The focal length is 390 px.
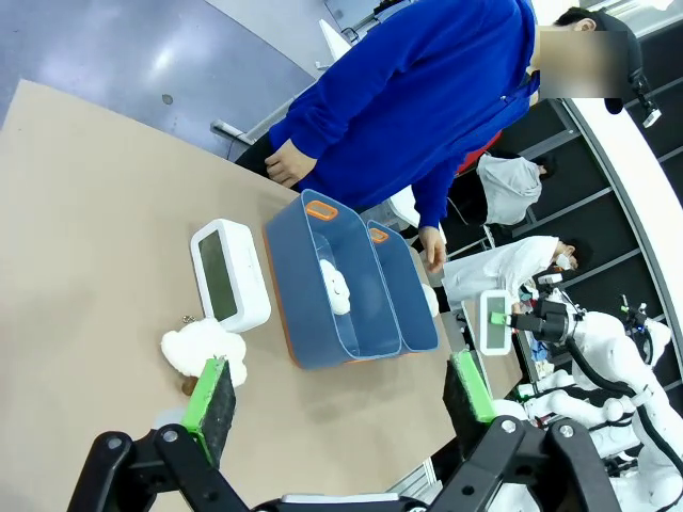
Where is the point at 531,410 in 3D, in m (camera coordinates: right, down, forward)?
(1.044, 0.812, 1.836)

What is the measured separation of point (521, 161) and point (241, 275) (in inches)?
115.35

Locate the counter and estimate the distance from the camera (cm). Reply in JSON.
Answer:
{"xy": [96, 235], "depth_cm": 36.8}

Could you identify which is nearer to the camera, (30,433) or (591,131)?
(30,433)

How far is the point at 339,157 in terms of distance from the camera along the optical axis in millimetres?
807

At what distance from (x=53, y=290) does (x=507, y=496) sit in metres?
1.032

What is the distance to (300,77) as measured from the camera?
10.298 feet

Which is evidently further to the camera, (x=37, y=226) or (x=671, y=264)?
(x=671, y=264)

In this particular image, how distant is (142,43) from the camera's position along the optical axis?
5.292ft

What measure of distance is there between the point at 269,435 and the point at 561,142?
489.5 cm

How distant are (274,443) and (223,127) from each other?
70.50 inches

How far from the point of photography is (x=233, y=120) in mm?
2050

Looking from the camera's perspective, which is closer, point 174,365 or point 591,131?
point 174,365

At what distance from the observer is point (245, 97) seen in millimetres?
2260

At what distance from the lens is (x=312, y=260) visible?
55.4 cm

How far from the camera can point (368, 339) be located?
2.323 ft

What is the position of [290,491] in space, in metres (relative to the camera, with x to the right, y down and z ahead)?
(-0.066, 0.301, 0.444)

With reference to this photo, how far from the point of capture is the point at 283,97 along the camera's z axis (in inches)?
105.79
